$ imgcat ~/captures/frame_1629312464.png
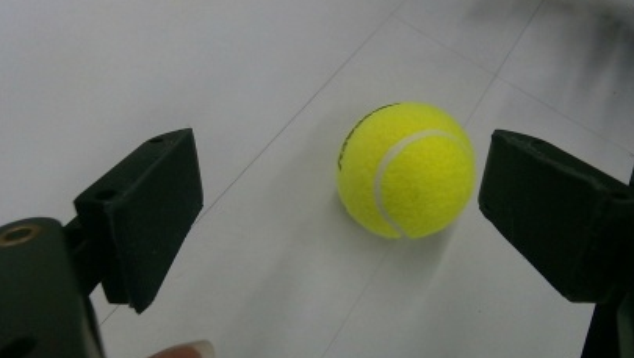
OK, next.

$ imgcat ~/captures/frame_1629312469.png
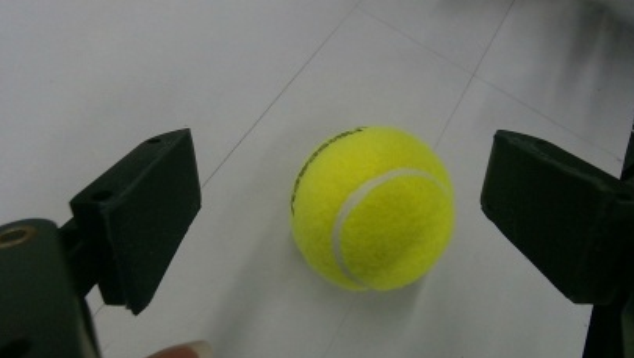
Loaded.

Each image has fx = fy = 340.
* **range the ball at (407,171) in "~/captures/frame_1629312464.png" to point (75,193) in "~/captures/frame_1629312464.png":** 17.0 cm
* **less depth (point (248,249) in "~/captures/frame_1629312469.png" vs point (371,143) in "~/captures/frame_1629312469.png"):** point (371,143) in "~/captures/frame_1629312469.png"
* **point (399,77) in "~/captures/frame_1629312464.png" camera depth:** 24.2 cm
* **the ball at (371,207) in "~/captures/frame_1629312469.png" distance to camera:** 11.3 cm
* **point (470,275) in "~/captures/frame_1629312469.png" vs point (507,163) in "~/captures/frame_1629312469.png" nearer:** point (507,163) in "~/captures/frame_1629312469.png"
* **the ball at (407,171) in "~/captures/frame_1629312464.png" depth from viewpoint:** 14.0 cm
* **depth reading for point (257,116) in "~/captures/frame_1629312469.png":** 19.0 cm
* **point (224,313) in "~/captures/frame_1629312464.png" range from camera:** 16.4 cm
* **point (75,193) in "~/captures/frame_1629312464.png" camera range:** 18.0 cm
